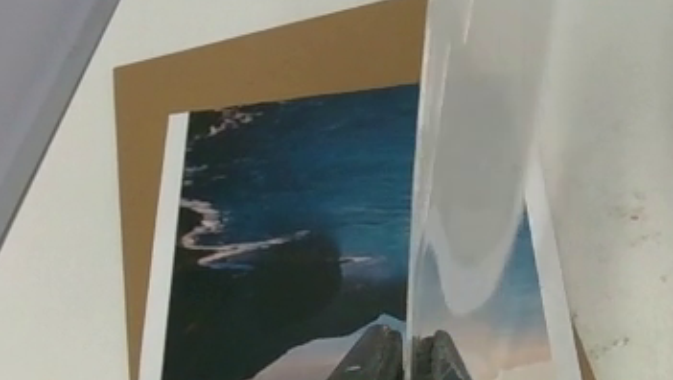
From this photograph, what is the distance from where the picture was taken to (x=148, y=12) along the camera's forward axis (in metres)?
0.822

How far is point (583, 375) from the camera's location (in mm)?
525

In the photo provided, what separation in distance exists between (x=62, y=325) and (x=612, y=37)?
49.6cm

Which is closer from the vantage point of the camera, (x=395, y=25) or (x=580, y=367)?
(x=580, y=367)

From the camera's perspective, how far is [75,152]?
0.730 metres

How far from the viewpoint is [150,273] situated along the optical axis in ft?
2.097

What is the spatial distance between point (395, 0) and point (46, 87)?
322 mm

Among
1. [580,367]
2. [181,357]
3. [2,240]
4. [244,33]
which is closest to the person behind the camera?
[580,367]

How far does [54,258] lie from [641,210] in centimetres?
44.7

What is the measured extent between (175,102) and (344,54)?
5.94 inches

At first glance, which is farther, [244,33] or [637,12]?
[244,33]

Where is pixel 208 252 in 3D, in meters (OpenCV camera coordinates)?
(-0.094, 0.048, 0.639)

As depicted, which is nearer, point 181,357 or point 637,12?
point 181,357

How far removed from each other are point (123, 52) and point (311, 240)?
0.953 ft

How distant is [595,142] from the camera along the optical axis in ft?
2.081

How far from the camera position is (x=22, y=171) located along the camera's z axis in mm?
730

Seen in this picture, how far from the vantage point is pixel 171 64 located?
0.773 metres

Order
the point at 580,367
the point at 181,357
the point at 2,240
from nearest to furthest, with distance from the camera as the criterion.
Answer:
1. the point at 580,367
2. the point at 181,357
3. the point at 2,240

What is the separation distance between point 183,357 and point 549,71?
14.56 inches

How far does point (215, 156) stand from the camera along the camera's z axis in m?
0.695

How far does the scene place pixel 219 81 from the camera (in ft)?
2.454

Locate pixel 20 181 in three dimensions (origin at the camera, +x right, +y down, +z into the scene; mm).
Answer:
(-258, -5, 724)

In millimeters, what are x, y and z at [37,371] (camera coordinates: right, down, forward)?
(-209, 129, 608)
